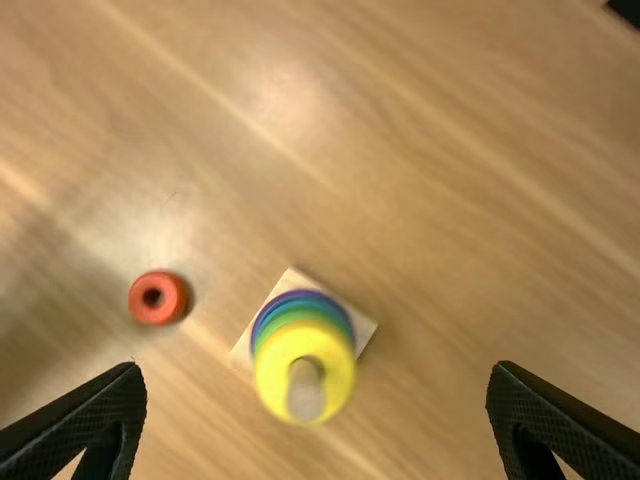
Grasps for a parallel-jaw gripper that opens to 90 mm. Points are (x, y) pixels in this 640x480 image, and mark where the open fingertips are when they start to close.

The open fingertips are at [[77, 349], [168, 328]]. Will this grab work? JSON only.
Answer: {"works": false, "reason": "finger_hits_object"}

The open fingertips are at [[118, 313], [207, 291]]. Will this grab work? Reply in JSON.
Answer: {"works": true}

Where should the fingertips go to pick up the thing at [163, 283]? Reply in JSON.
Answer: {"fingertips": [[158, 258], [165, 338]]}

